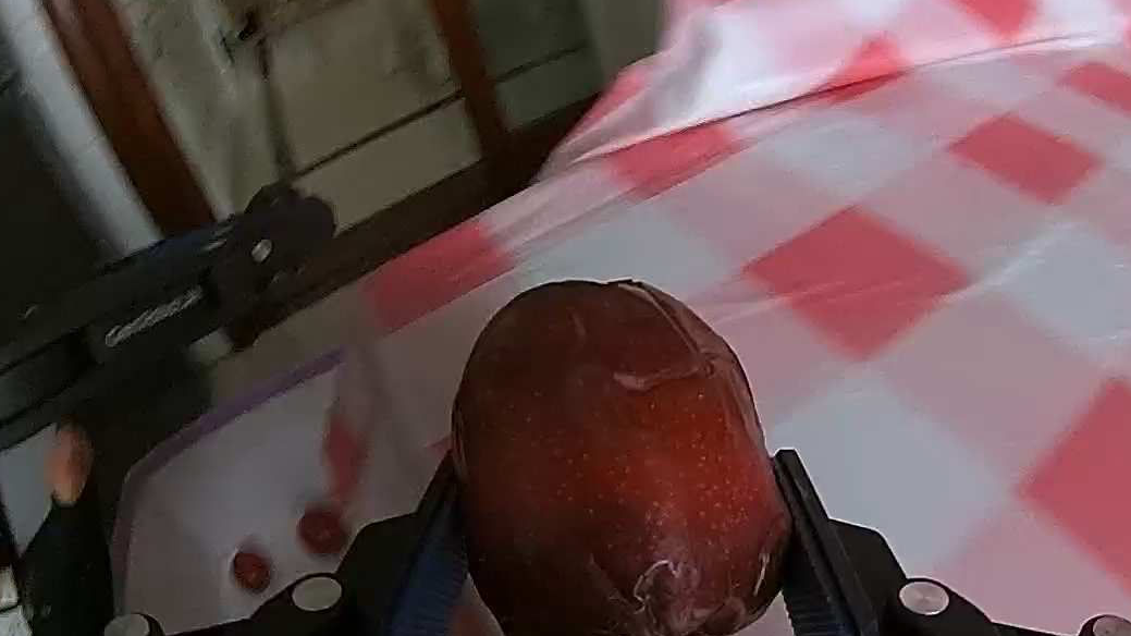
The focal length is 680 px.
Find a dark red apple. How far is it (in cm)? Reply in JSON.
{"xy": [627, 523], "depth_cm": 8.6}
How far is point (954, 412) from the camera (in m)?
0.164
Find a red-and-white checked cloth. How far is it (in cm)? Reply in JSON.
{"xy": [1117, 321], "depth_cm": 17.1}
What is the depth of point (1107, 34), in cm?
31.0
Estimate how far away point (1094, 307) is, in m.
0.177
